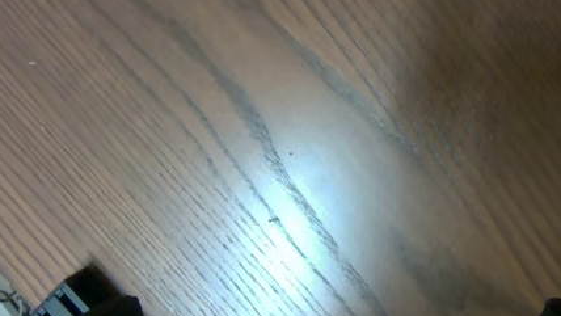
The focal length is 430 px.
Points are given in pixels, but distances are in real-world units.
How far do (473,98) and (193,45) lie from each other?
0.152m

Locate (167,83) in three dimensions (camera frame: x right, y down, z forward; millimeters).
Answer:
(-63, -42, 251)

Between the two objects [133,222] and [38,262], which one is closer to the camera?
[133,222]

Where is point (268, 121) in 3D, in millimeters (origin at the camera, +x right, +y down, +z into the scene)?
(-6, -20, 237)

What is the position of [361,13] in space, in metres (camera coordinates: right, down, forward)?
(0.041, -0.073, 0.214)

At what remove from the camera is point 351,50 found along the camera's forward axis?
218mm

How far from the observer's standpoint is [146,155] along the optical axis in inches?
10.31

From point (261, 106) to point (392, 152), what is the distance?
0.247 feet

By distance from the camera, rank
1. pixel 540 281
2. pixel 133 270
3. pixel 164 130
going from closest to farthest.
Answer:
pixel 540 281 < pixel 164 130 < pixel 133 270

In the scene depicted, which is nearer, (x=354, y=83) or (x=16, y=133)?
(x=354, y=83)

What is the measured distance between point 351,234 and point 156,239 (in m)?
0.120

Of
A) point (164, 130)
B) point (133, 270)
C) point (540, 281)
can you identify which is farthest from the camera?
point (133, 270)

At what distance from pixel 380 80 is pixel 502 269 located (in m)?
0.120

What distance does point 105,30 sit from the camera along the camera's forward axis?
0.842 feet

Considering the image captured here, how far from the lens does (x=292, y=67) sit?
0.229 metres

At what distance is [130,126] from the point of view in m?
0.262

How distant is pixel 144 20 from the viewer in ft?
0.816

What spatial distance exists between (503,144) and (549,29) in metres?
0.059

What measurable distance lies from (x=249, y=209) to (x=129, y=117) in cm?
8.8

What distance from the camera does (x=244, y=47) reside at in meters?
0.235

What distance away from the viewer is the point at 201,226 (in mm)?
259

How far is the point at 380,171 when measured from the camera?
223 mm
